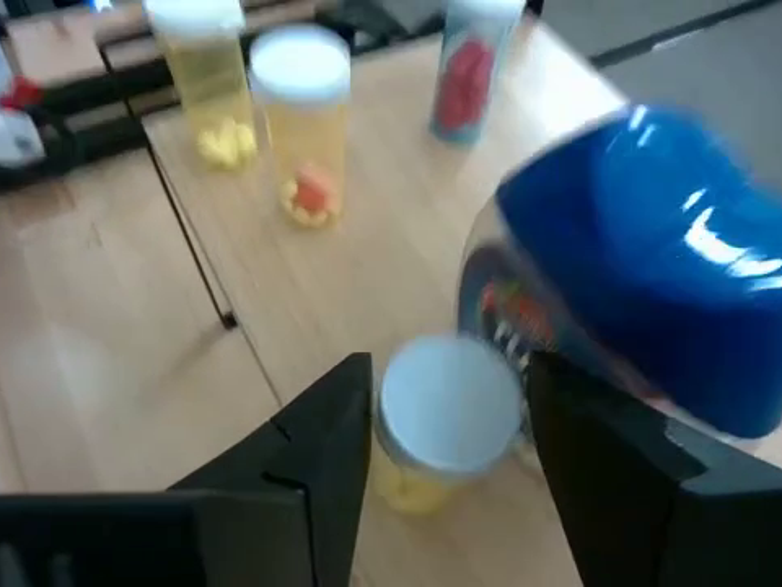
With respect to the gripper's fingertips, which is farther: the large blue bottle at pixel (660, 310) or the white-capped bottle at pixel (448, 414)?
[A] the large blue bottle [B] the white-capped bottle
A

Pick the white cap at pixel (424, 383) as your reference: is the large blue bottle at pixel (660, 310) to the left or to the right in the frame?
[A] right [B] left
A

